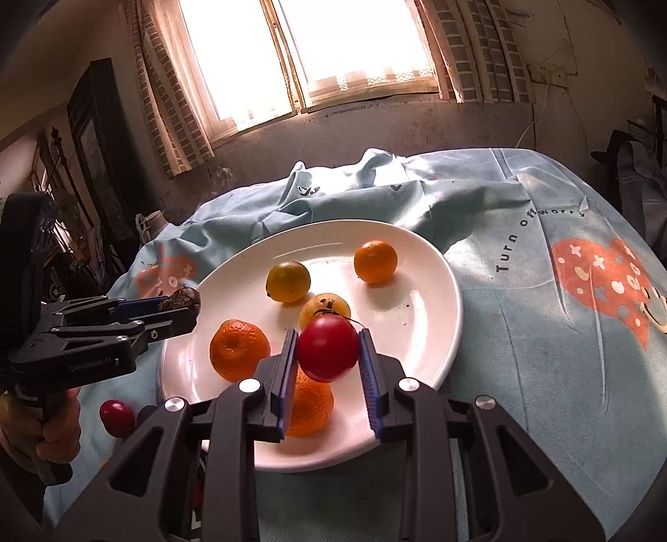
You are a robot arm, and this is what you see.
1. Looking at this photo, what's the depth of the surface at 421,259?
[A] 21.1 centimeters
[B] 10.9 centimeters
A
2. Which sits closer to the camera, the surface at 157,375 or the surface at 461,130, in this frame?
[A] the surface at 461,130
[B] the surface at 157,375
B
3. What's the camera depth reading for the surface at 294,450?
[A] 12.1 centimeters
[B] 19.7 centimeters
A
4. Compute the depth of the surface at 415,150 in camera coordinates.
[A] 184.3 centimeters
[B] 87.0 centimeters
B
